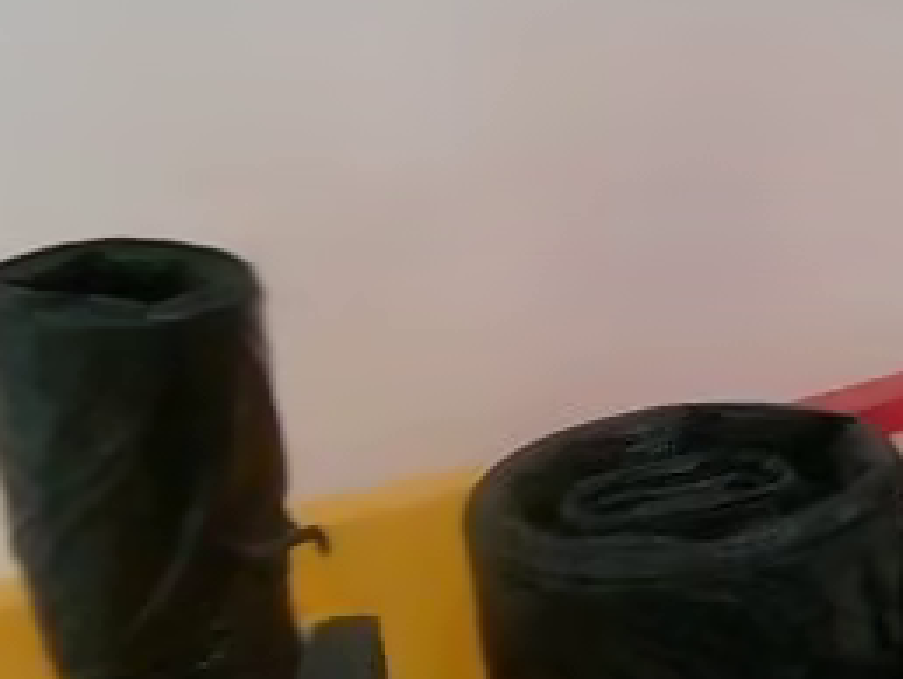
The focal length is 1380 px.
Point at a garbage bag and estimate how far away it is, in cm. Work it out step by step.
Location: (124, 376)
Edge pixels: (33, 603), (289, 546)
Size in pixels = sqrt((289 - 33)^2 + (603 - 546)^2) = 262 px
Real size: about 4.4 cm
Depth = focal length * real size / size in pixels = 1380 * 4.4 / 262 = 23.2 cm
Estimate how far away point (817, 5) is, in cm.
42.5
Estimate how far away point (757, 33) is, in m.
0.42
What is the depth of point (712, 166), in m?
0.43
